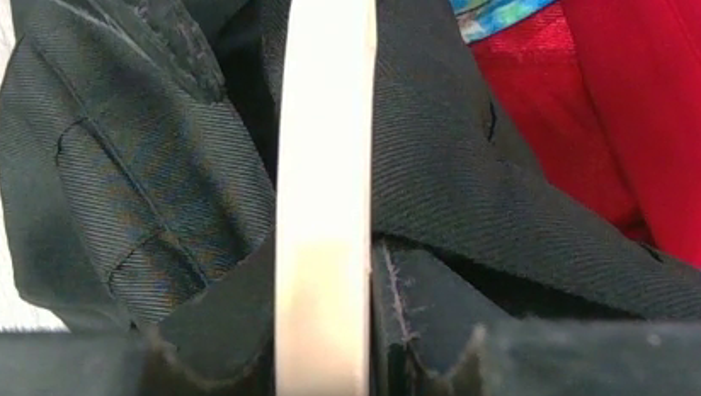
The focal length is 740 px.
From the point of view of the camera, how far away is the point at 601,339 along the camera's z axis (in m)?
0.035

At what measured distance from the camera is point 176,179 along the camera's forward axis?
16.2 centimetres

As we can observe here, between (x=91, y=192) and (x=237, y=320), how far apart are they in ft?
0.311

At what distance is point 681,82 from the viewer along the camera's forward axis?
0.262 m

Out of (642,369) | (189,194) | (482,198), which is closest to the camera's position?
(642,369)

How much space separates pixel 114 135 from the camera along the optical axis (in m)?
0.169

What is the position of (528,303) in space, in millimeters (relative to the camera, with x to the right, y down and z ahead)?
(29, 17, 124)

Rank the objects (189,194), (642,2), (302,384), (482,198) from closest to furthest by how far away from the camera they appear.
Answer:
(302,384) < (482,198) < (189,194) < (642,2)

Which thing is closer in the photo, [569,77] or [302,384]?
[302,384]

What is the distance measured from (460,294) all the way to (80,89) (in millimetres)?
119

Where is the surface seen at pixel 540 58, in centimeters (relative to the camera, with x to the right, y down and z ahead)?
(7.6, -5.6, 29.0)

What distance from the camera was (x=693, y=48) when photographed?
0.844ft

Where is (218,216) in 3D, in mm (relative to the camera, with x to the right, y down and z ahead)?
(-28, 4, 159)

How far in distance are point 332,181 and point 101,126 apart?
10.8 centimetres

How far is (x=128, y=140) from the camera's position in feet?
0.549

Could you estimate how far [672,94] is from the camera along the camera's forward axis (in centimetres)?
26.4

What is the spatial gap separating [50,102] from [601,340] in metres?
0.171

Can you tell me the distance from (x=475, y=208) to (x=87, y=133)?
97 mm

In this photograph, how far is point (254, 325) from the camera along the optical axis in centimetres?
8.4

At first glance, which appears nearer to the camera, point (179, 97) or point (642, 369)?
point (642, 369)

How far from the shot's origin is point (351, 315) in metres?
0.078

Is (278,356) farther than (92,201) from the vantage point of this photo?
No
